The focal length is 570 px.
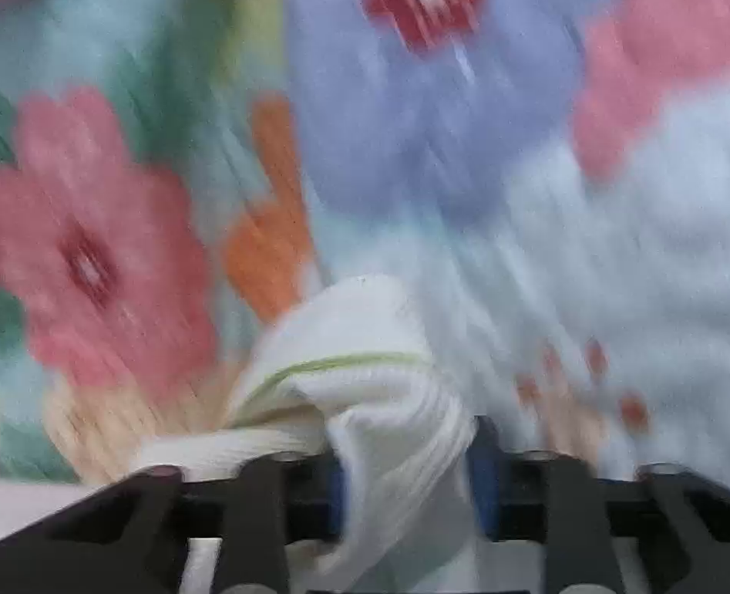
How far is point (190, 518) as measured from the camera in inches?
3.33

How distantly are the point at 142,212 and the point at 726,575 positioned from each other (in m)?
0.27

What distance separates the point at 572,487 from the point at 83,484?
0.823ft

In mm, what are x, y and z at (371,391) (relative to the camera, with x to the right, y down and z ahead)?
(1, 20, 121)

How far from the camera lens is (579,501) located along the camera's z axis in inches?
3.06

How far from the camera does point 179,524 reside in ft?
0.27

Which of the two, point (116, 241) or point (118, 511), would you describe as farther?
point (116, 241)

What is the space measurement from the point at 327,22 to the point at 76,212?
166 millimetres

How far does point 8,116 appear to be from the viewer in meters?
0.24

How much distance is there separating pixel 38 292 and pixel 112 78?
0.12 meters

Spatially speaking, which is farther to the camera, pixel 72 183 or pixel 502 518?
pixel 72 183

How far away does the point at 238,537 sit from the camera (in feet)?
0.23

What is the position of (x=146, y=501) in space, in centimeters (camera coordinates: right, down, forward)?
(-3.4, 3.1, 8.1)

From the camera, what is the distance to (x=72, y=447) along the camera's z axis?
0.27 meters

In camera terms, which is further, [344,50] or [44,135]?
[44,135]

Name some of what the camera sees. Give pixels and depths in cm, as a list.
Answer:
- white garment [379, 386]: 12.1 cm

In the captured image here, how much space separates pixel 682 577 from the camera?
2.24 inches

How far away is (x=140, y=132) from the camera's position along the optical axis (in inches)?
9.84
